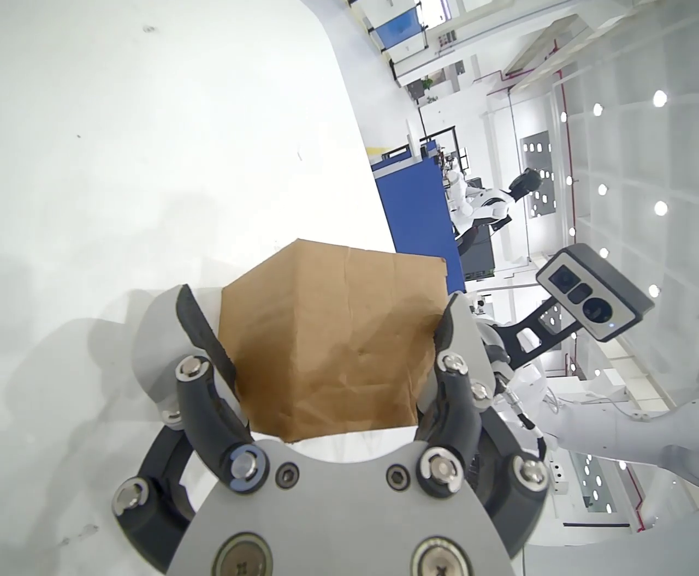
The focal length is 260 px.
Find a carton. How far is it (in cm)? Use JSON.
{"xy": [327, 339], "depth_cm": 11.0}
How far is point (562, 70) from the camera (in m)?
6.14
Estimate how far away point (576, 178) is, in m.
6.79
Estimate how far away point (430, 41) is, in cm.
548.8
